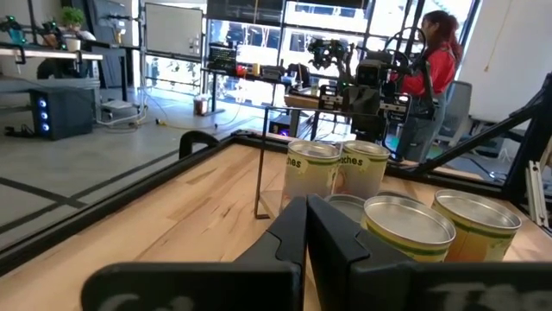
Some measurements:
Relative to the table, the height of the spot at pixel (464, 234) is 0.128m.
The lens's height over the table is 0.245m.
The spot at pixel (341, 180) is 0.093m above the table.
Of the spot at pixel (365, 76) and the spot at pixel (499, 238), the spot at pixel (365, 76) is higher.
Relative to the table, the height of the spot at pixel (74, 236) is 0.000m.
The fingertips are 0.192m off the table.
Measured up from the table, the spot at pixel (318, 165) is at 0.133m.
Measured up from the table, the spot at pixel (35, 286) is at 0.000m.
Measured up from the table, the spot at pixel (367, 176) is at 0.112m.
